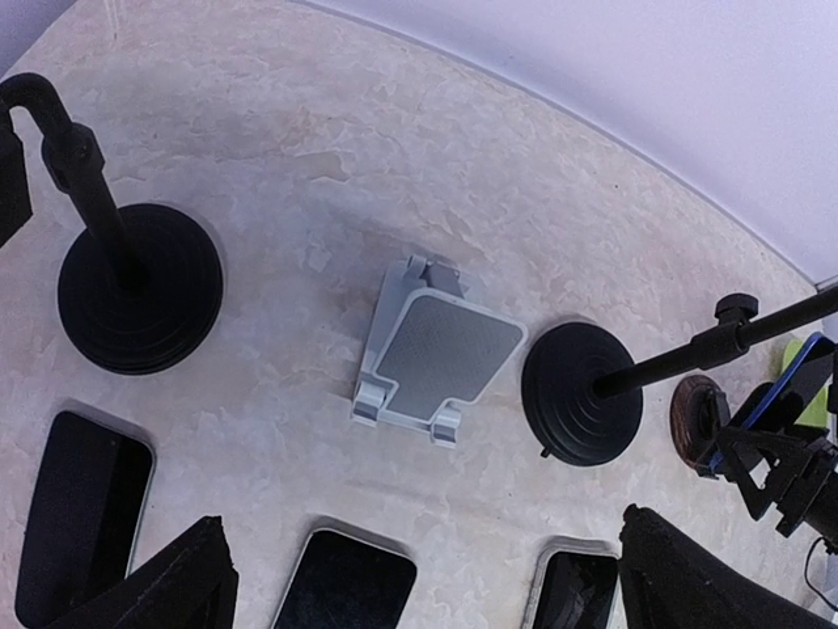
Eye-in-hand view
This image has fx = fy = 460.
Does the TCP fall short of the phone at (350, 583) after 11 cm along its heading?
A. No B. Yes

A. No

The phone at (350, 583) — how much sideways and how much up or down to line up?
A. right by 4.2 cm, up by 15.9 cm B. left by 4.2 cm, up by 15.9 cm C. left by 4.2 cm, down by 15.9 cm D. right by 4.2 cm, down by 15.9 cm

C. left by 4.2 cm, down by 15.9 cm

